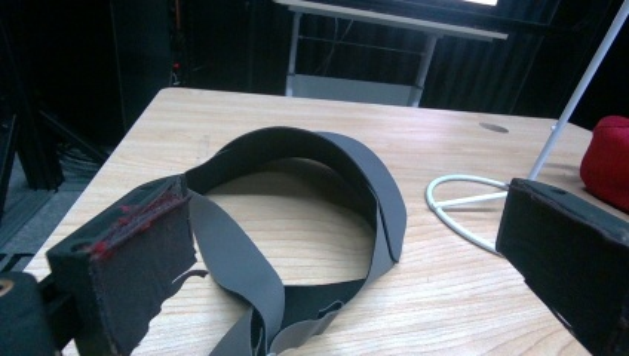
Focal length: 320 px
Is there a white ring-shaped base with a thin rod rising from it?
Yes, a white ring with a thin rod rising from it is on the right side of the table.
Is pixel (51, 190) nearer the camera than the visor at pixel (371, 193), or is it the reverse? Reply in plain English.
That would be the visor at pixel (371, 193).
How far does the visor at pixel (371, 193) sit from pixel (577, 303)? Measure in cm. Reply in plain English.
I get 13.8 cm.
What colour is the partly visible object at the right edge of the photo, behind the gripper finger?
It is red.
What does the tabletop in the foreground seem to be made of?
Light wood or wood-look laminate.
